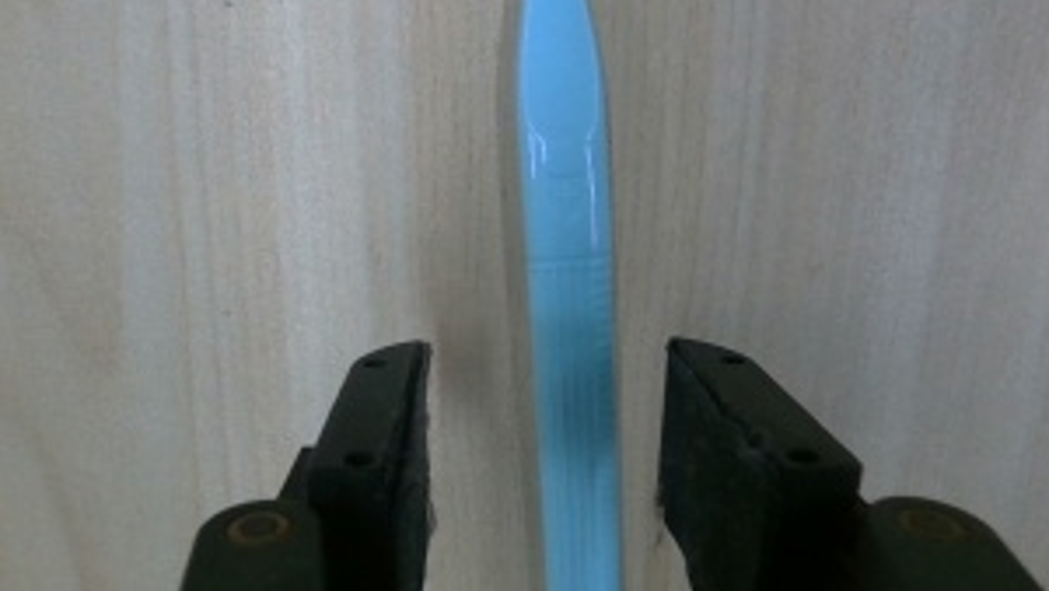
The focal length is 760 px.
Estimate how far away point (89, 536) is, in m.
0.138
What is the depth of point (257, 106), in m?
0.114
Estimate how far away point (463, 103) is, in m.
0.114
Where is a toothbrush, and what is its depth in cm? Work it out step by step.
Pixel: (561, 85)
Edges: (534, 324), (615, 321)
Size in pixels = sqrt((615 - 534)^2 + (324 - 321)^2) = 81 px
True size: about 1.2 cm
Distance from the camera = focal length * true size / size in pixels = 760 * 1.2 / 81 = 11.3 cm
